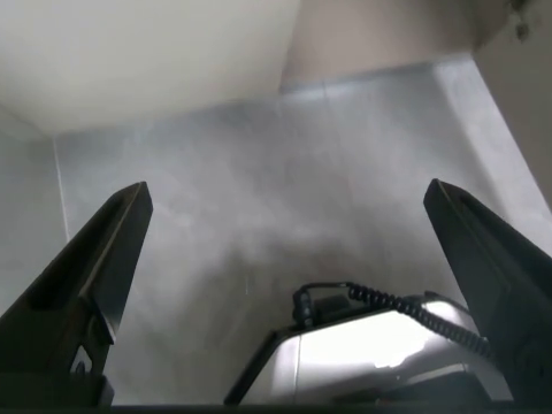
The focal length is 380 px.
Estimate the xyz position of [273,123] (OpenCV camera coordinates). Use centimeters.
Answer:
(-0.7, -17.2, 77.7)

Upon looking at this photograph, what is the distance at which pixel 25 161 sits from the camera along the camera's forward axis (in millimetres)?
590

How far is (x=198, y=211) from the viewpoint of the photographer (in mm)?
736

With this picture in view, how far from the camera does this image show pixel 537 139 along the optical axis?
0.66 m

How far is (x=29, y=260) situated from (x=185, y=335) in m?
0.30

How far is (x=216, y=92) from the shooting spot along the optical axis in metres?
0.61

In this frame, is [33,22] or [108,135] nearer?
[33,22]

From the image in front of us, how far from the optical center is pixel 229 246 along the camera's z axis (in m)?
0.73

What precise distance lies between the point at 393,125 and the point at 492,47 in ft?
0.73

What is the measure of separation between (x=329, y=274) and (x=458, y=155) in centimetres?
38.3

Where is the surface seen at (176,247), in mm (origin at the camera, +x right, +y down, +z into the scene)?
(-194, 80, 721)

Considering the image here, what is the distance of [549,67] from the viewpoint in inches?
22.53

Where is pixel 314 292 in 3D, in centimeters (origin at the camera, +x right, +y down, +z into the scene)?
(5.5, 12.3, 53.7)

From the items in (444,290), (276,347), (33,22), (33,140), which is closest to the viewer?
(33,22)

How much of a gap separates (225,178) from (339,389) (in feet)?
1.44

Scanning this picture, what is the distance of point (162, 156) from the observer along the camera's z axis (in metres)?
0.74

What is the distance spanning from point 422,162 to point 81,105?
65.9 centimetres

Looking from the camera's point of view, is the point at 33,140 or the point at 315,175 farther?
the point at 315,175

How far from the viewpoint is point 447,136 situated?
82.2cm

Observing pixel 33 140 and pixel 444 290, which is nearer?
pixel 33 140

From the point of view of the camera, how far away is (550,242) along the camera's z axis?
81.0 cm

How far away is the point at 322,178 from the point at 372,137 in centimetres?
14.2

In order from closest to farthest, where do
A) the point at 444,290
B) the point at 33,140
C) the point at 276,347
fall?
the point at 276,347, the point at 33,140, the point at 444,290
